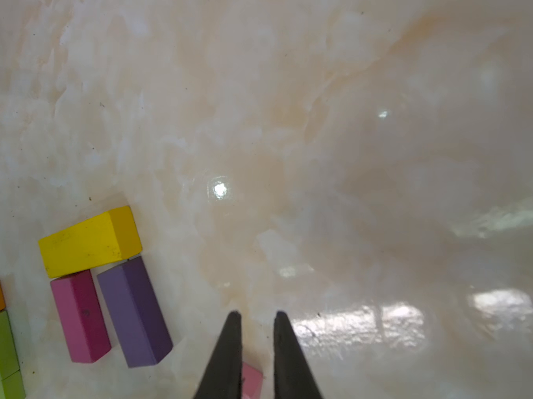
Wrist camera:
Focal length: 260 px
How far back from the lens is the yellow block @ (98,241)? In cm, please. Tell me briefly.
Depth: 17.0 centimeters.
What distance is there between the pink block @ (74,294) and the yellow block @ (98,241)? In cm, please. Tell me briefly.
Approximately 5.3 centimeters.
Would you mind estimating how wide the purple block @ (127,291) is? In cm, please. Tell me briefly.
That'd be about 3.0 centimeters.
